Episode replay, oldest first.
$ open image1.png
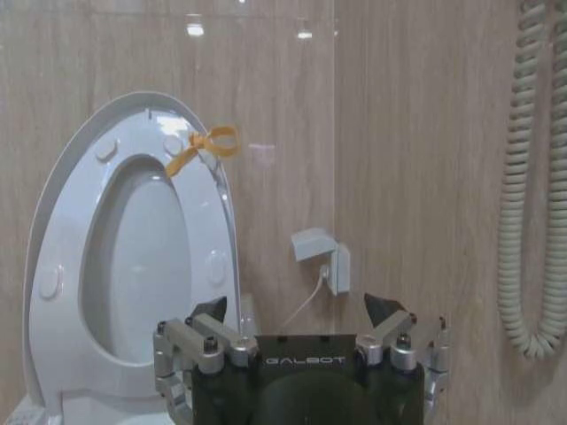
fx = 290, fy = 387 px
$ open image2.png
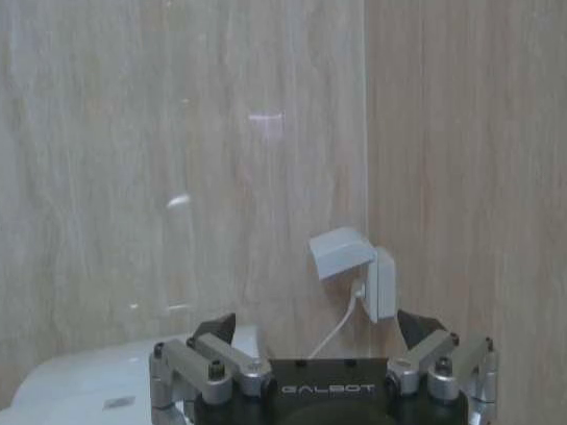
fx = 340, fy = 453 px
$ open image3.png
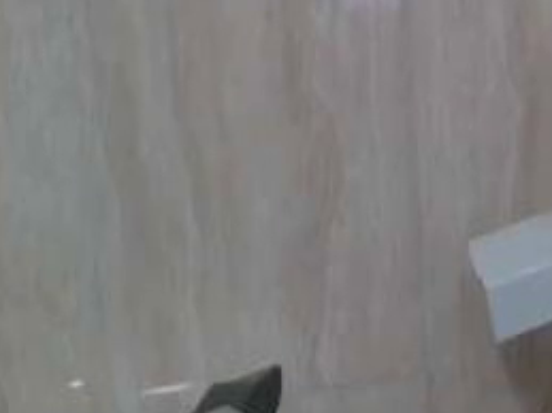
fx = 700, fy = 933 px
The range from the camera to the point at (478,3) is 612 mm.
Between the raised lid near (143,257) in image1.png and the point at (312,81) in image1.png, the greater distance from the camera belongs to the point at (312,81) in image1.png.
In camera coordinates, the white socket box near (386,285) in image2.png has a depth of 627 mm.
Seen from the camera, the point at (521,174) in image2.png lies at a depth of 316 mm.
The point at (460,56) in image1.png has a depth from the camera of 367 mm.
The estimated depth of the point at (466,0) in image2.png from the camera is 388 mm.
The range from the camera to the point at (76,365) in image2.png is 638 mm.
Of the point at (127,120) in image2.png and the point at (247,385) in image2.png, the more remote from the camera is the point at (127,120) in image2.png.
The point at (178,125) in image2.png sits 706 mm from the camera.
